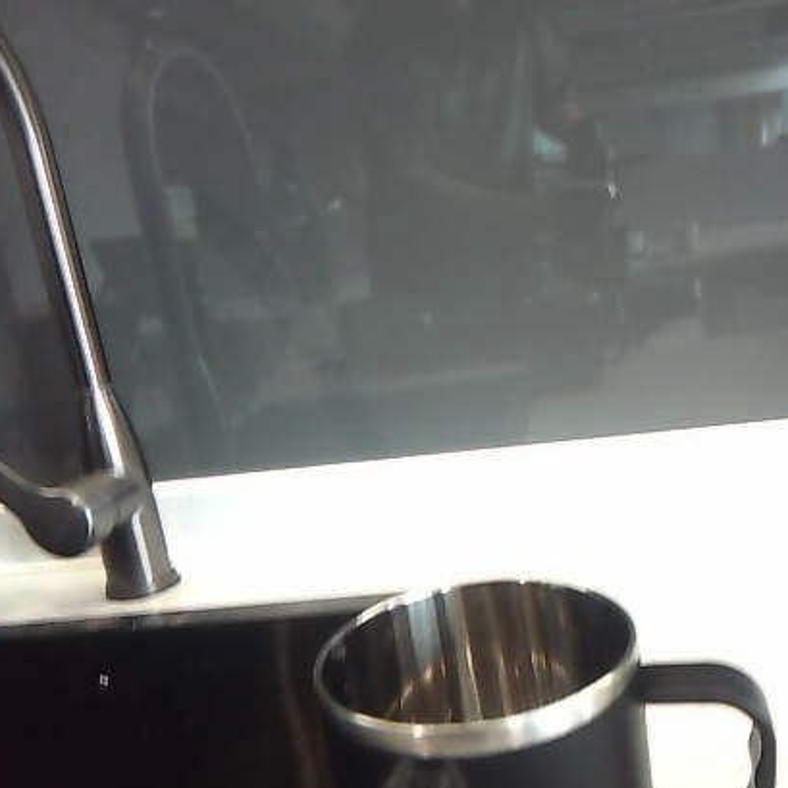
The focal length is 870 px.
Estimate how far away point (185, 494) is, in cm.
64.9
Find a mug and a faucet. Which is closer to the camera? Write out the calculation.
Mug: pixel (511, 682), depth ≈ 26.9 cm
Faucet: pixel (105, 509), depth ≈ 54.4 cm
Comparison: 26.9 < 54.4
Closer to the camera: mug
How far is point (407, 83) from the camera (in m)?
0.574
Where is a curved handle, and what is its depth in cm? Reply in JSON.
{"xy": [725, 684], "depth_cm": 21.8}
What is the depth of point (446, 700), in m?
0.267
